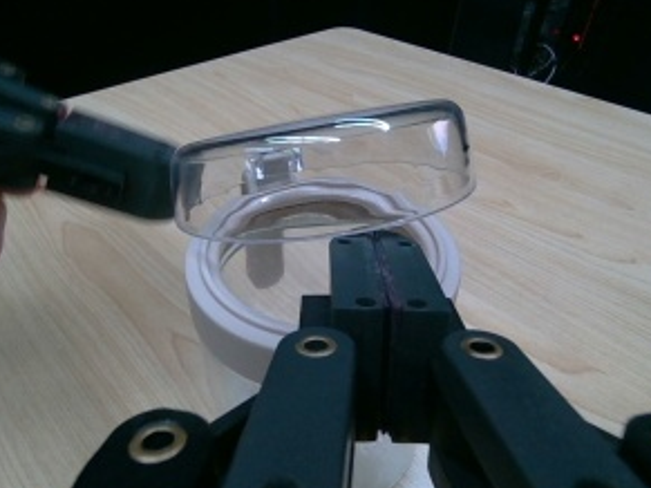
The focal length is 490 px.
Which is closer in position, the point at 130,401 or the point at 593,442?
the point at 593,442

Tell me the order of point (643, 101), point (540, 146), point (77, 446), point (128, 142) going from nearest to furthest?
point (128, 142) < point (77, 446) < point (540, 146) < point (643, 101)

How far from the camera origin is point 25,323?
0.787ft

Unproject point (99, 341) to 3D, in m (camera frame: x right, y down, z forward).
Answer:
(-0.107, 0.046, 0.231)

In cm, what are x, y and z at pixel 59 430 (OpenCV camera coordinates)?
(-10.7, 7.5, 19.5)

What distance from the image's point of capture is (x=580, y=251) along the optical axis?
0.288m

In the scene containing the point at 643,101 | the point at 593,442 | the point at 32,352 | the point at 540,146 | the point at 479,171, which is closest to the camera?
the point at 593,442

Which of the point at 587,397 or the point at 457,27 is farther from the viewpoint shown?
the point at 457,27

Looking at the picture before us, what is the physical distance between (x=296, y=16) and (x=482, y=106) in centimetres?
100.1

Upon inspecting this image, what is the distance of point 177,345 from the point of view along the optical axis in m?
0.230

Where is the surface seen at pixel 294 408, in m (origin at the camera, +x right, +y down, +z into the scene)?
(-0.004, 0.019, 0.057)

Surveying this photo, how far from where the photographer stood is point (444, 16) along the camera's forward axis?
1365 millimetres

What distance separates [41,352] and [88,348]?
0.021 m

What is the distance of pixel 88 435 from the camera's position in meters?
0.194

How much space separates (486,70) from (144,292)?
0.444 meters

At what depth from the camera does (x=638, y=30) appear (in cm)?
137.4

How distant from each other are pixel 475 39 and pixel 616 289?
1.324 meters

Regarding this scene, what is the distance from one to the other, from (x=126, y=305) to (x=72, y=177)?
0.396 feet

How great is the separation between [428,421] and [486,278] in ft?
0.675

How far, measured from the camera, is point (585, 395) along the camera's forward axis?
21.0 cm

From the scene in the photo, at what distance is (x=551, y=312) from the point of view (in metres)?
0.249

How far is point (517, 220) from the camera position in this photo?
312mm

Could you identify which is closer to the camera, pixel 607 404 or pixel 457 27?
pixel 607 404
